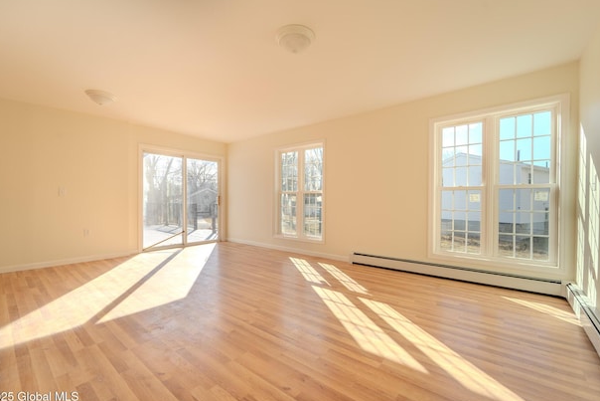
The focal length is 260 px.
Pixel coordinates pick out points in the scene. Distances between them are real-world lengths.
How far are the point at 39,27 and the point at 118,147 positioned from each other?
301cm

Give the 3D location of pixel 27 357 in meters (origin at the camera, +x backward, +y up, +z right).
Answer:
(-1.79, -1.09, -1.90)

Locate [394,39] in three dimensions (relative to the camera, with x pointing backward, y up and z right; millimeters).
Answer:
(-2532, 1524, 897)

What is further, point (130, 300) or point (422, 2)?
point (130, 300)

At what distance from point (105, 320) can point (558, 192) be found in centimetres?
493

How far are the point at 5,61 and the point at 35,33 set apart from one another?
92 centimetres

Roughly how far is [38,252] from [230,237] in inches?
143

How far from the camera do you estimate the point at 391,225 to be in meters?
4.23

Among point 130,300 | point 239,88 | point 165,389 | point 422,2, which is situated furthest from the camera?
point 239,88

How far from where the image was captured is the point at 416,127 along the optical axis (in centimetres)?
401

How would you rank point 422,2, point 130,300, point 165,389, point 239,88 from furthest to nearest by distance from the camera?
1. point 239,88
2. point 130,300
3. point 422,2
4. point 165,389

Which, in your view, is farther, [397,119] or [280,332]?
[397,119]

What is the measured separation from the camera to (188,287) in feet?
10.8

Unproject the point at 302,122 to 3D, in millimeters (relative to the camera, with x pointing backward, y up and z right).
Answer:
(-5203, 1523, 46)

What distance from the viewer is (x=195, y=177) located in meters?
6.30

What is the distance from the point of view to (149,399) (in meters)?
1.42

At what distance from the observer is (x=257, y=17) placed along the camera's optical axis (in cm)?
221

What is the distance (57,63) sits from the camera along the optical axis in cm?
285

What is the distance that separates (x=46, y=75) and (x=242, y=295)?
3533 millimetres

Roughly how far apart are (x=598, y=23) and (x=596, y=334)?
2.55m

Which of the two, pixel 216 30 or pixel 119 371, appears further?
pixel 216 30

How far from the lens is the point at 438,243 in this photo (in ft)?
12.8

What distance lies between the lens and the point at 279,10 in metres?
2.14
